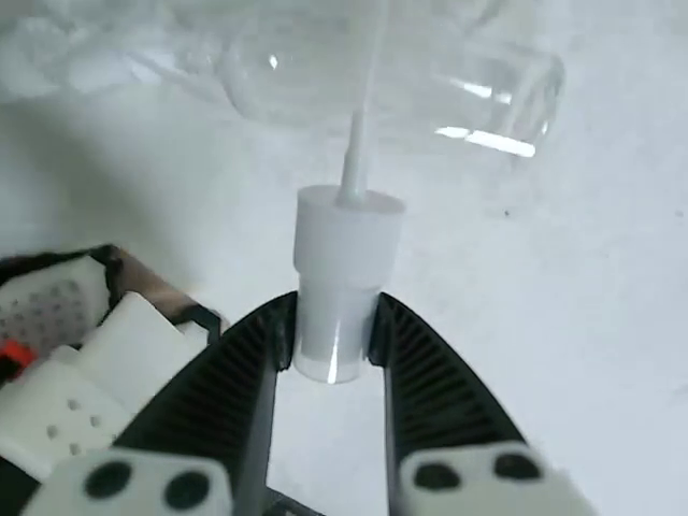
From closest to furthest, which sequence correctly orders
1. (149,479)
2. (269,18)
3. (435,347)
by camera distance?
(149,479), (435,347), (269,18)

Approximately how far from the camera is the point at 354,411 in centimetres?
26.8

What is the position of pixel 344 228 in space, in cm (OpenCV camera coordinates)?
(-0.2, -0.7, 12.0)

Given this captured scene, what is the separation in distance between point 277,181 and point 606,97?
125 millimetres

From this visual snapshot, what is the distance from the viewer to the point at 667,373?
0.225 metres

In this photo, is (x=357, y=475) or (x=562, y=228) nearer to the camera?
(x=562, y=228)

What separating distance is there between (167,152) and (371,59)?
0.089 m

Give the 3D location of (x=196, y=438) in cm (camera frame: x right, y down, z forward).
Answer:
(-2.8, 3.2, 8.6)

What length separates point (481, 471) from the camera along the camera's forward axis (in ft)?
0.248

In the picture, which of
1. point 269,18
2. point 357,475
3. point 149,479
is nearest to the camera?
point 149,479

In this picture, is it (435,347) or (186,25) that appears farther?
(186,25)

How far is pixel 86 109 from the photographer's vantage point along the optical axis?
191 millimetres

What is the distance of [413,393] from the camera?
100mm

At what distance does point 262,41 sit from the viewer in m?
0.172

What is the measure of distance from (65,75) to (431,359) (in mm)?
175

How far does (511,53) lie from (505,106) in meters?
0.018

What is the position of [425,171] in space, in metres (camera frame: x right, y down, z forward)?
(0.028, -0.034, 0.189)

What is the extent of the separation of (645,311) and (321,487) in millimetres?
211

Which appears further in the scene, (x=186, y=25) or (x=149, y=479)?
(x=186, y=25)

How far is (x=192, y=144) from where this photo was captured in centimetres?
19.3

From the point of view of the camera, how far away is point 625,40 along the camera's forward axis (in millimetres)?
162

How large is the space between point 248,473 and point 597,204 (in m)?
0.165

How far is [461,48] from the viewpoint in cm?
16.7
